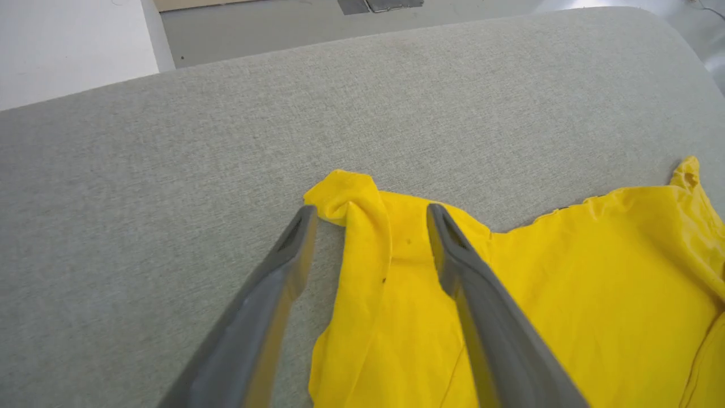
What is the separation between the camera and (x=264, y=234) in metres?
0.151

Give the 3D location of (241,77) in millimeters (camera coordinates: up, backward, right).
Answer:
(79, -185, -81)

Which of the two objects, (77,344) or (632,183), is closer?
(77,344)

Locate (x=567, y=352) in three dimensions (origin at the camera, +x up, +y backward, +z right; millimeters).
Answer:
(-99, -166, 128)

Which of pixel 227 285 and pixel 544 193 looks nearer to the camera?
pixel 227 285

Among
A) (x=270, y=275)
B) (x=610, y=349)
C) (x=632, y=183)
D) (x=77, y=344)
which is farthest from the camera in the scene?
(x=632, y=183)

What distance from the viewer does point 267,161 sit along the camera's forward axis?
0.541ft

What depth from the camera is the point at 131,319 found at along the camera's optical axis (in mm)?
127

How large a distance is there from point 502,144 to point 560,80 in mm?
110

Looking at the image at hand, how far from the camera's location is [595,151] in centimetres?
22.6

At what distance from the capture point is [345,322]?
14.4 centimetres

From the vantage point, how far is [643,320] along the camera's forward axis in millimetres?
185

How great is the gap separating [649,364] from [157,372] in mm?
298

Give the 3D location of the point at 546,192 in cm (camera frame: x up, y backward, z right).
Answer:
(0.1, -20.0, 13.5)

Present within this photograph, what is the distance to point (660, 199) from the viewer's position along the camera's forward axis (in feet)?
0.672

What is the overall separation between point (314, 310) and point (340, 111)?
126 millimetres

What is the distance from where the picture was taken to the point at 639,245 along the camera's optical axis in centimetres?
20.4

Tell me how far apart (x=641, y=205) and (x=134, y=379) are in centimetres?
34.7

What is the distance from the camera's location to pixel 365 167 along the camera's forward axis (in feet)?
0.576

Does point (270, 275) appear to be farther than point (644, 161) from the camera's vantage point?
No

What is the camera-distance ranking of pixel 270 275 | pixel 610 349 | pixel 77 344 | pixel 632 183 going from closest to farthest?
pixel 270 275 < pixel 77 344 < pixel 610 349 < pixel 632 183

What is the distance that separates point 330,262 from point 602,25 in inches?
16.03

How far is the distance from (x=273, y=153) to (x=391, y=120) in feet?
0.271
